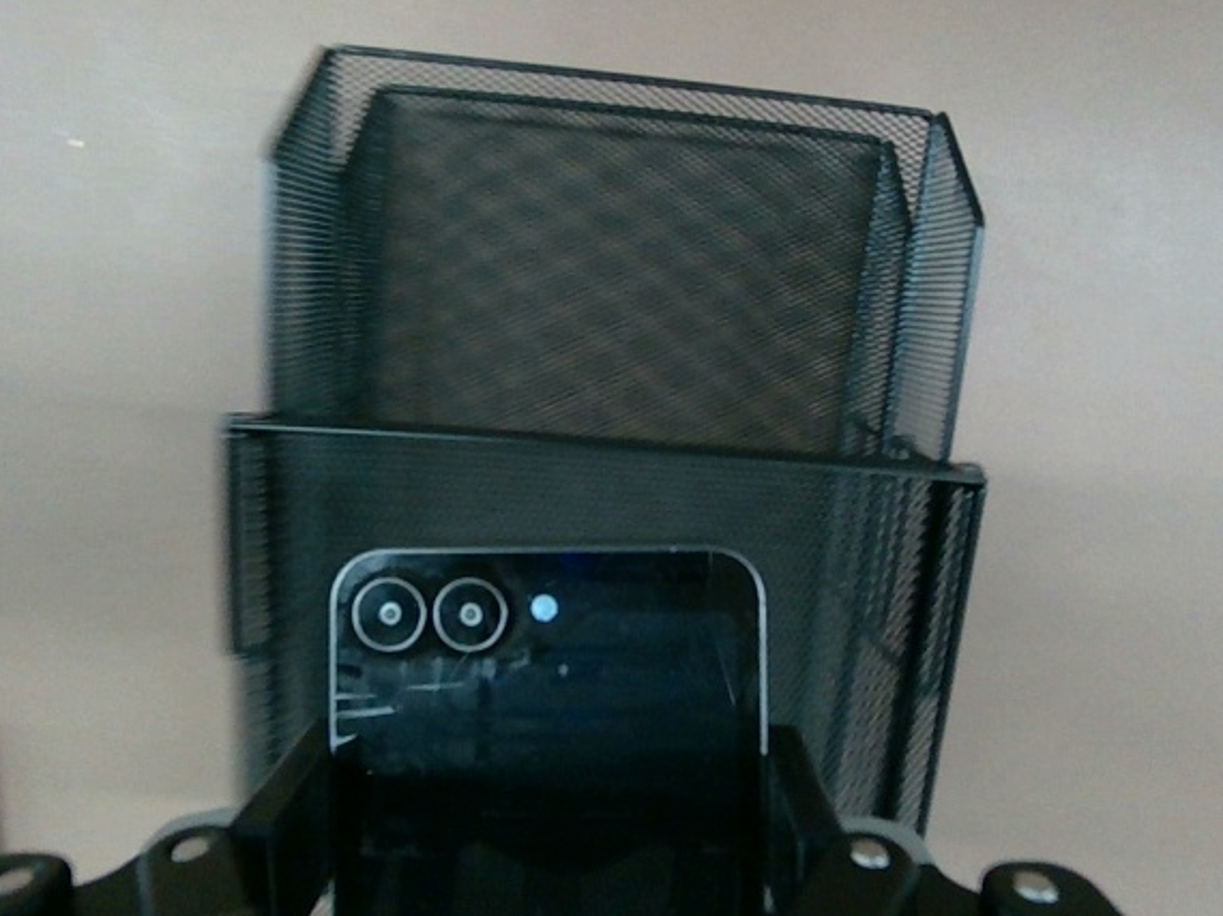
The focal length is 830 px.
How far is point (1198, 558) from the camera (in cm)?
44.7
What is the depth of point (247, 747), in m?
0.288
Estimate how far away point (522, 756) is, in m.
0.139
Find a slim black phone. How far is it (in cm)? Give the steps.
Location: (548, 713)
Edge pixels: (335, 757), (762, 757)
Apparent span = 762 - 335 = 427 px
Real span ≈ 7.2 cm
Depth = focal length · real span / apparent span = 830 · 7.2 / 427 = 14.0 cm
